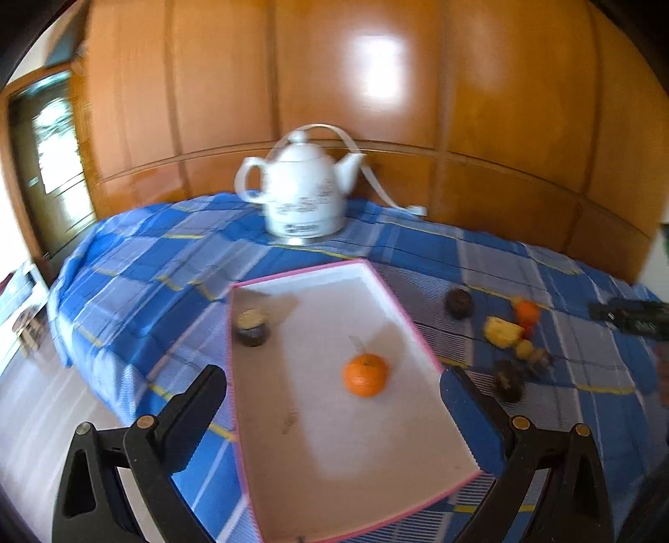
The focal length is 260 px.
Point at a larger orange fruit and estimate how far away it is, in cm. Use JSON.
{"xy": [366, 374], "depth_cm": 21.4}
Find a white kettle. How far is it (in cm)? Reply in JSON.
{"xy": [305, 189], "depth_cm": 39.7}
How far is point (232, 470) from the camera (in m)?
0.17
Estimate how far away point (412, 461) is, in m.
0.18
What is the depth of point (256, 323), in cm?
26.9
